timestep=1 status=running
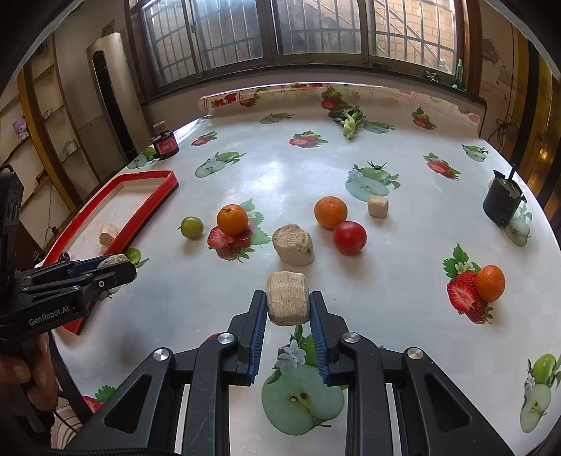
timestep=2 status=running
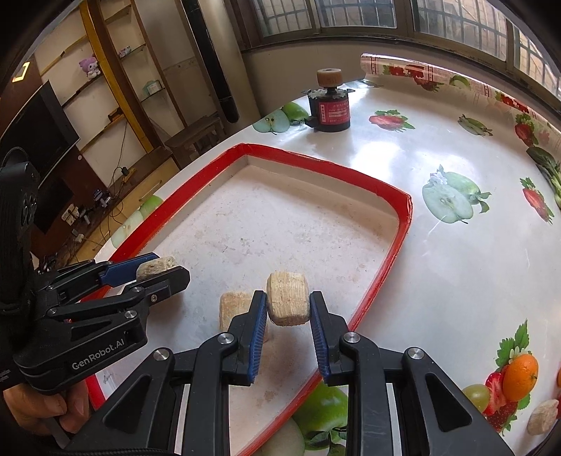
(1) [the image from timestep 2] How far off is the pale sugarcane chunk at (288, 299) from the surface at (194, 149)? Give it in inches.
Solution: 60.7 inches
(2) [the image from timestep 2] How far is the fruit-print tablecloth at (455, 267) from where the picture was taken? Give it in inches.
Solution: 5.3 inches
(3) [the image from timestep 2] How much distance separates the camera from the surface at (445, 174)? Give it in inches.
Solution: 7.5 inches
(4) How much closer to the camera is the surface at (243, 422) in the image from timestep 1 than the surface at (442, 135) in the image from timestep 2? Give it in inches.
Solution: 4.7 inches
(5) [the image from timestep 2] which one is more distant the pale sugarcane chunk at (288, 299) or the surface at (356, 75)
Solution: the surface at (356, 75)
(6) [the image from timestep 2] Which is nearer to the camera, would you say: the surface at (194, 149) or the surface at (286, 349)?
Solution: the surface at (286, 349)
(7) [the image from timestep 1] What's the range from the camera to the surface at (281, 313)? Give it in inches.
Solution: 4.3 inches
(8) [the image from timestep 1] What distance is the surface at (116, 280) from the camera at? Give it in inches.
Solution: 5.5 inches
